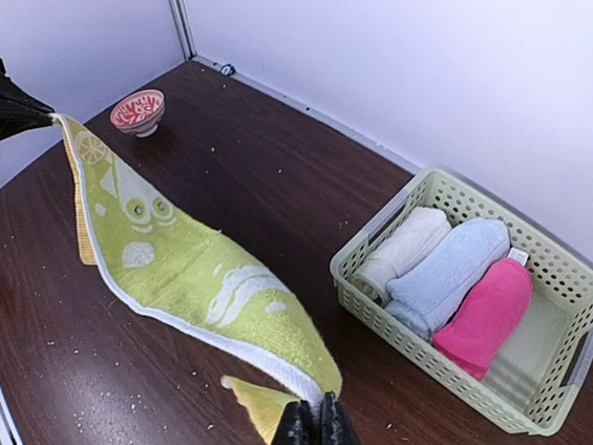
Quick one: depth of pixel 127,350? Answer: 15.9 in
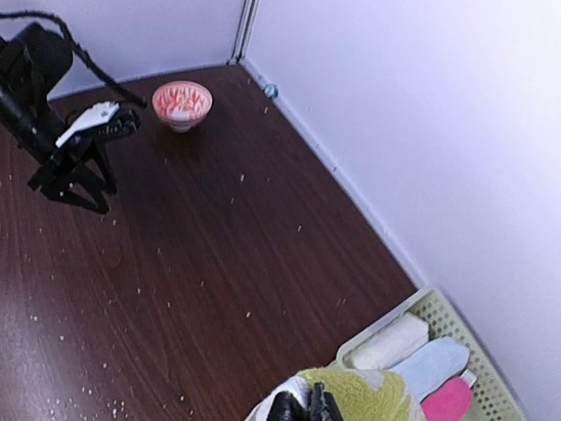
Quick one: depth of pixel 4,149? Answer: 20.5 in
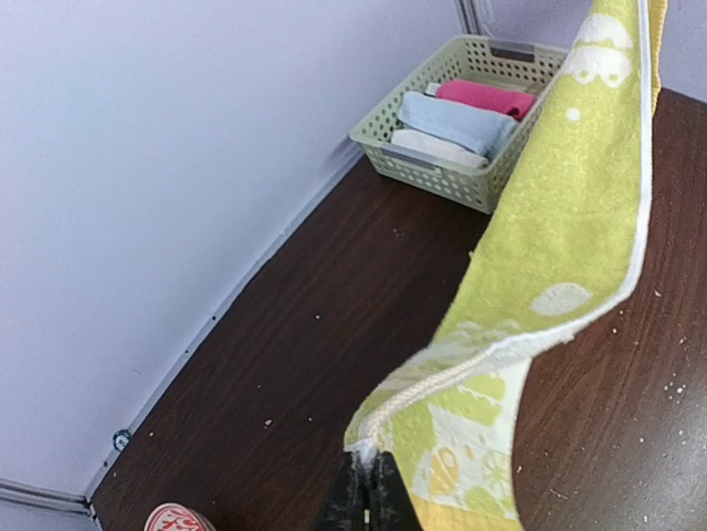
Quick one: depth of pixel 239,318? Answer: 19.4 in
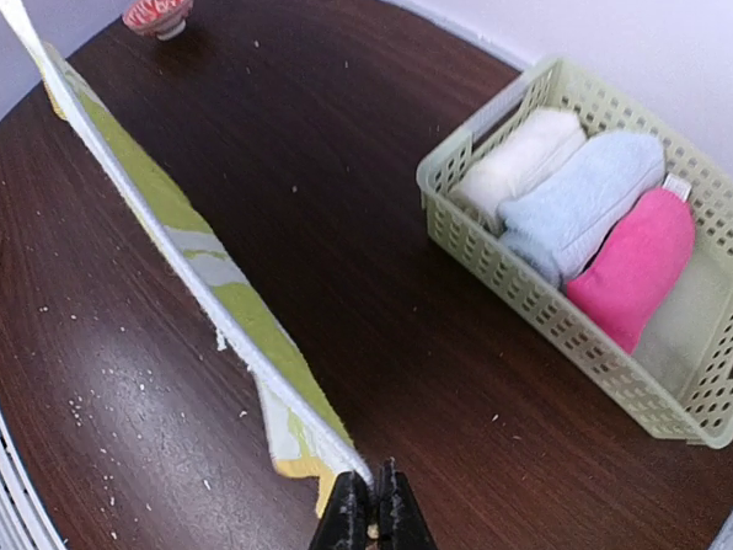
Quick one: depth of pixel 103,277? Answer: 14.5 in
